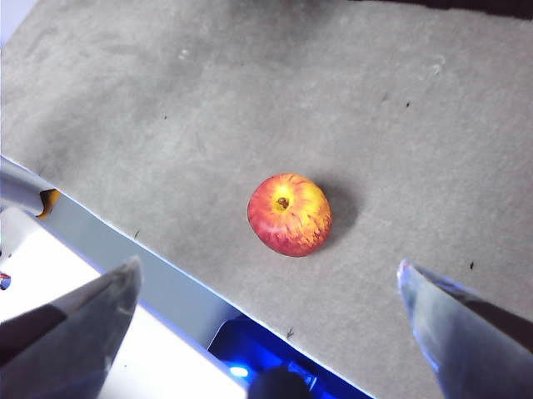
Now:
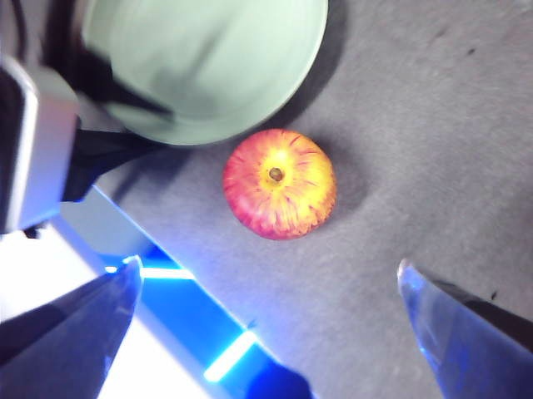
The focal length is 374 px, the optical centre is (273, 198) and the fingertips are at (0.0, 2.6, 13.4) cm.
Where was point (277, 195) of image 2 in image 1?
[285, 214]
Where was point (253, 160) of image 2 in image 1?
[266, 195]
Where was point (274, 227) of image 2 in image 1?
[287, 235]
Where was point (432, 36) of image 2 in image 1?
[379, 102]
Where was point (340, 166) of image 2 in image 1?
[334, 199]
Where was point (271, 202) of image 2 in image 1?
[282, 218]
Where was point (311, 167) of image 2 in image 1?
[305, 190]
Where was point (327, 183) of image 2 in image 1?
[319, 199]
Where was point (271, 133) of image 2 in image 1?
[275, 177]
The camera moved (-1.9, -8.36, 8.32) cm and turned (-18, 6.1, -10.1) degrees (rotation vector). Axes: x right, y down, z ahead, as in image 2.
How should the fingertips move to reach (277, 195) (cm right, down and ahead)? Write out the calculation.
Match in image 1: (285, 214)
Lens distortion: small
Corrected for the turn = (285, 214) rotated by (18, -6.1, 10.1) degrees = (252, 93)
Disparity in y = 93 - 195 = -102 px
Pixels from centre = 93 - 198 = -105 px
Depth = (focal length · move down - pixels from centre · move ahead) / disparity = (374 · (-8.36) - (-105) · 8.32) / (-102) = (-3126.64 - (-873.6)) / (-102) = -2253.04 / (-102) = 22.1 cm
Right of the camera = (x - centre x) · depth / focal length = (277 - 273) · 22.1 / 374 = 0.2 cm
Down from the camera = (y - centre y) · depth / focal length = (195 - 198) · 22.1 / 374 = -0.2 cm
From the fingertips = (right, down, depth) - fingertips = (0.2, -0.2, 22.1) - (0.0, 2.6, 13.4) = (0.2, -2.8, 8.7) cm
Between the fingers? no
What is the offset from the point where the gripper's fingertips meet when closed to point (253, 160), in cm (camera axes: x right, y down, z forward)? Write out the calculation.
Match in image 1: (266, 195)
Lens distortion: small
Corrected for the turn = (266, 195) rotated by (18, -6.1, 10.1) degrees = (236, 68)
Disparity in y = 68 - 160 = -92 px
Pixels from centre = 68 - 198 = -130 px
Depth = (focal length · move down - pixels from centre · move ahead) / disparity = (374 · (-8.36) - (-130) · 8.32) / (-92) = (-3126.64 - (-1081.6)) / (-92) = -2045.04 / (-92) = 22.2 cm
Right of the camera = (x - centre x) · depth / focal length = (253 - 273) · 22.2 / 374 = -1.2 cm
Down from the camera = (y - centre y) · depth / focal length = (160 - 198) · 22.2 / 374 = -2.3 cm
From the fingertips = (right, down, depth) - fingertips = (-1.2, -2.3, 22.2) - (0.0, 2.6, 13.4) = (-1.2, -4.9, 8.8) cm
Between the fingers? no
